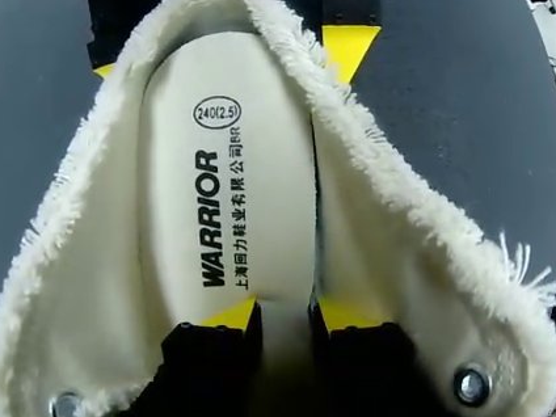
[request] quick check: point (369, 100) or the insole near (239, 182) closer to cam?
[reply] the insole near (239, 182)
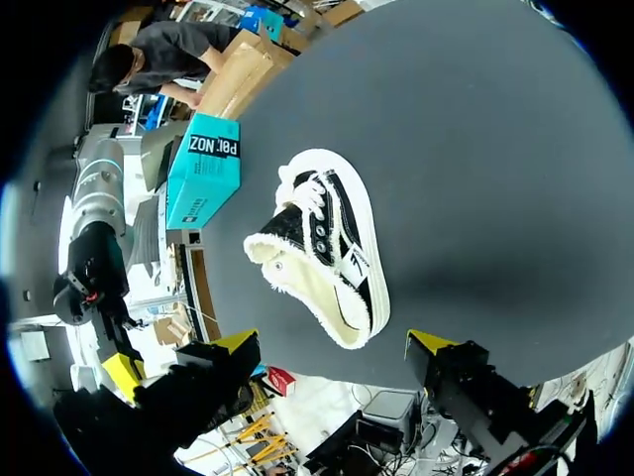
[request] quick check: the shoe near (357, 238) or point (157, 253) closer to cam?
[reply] the shoe near (357, 238)
